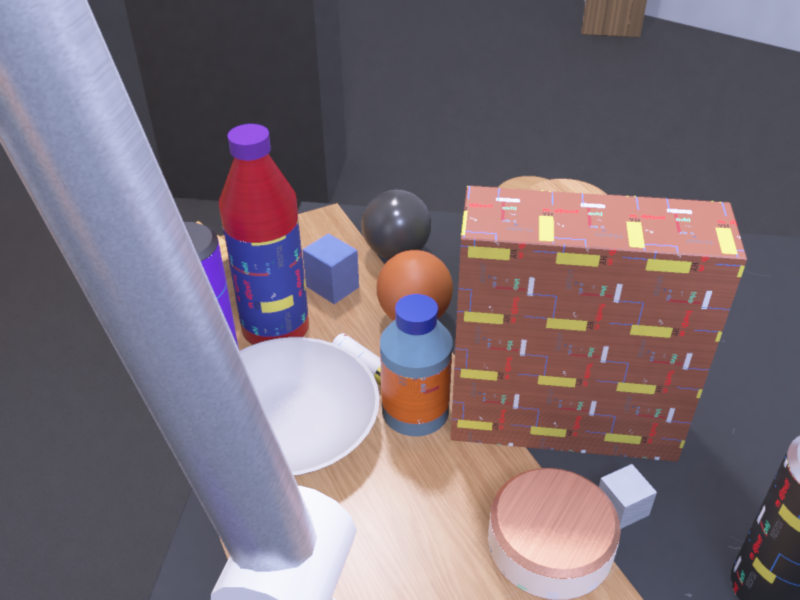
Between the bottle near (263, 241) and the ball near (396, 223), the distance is 16.0 centimetres.
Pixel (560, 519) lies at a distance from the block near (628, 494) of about 5.8 centimetres.
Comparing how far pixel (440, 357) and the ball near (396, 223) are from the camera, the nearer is pixel (440, 357).
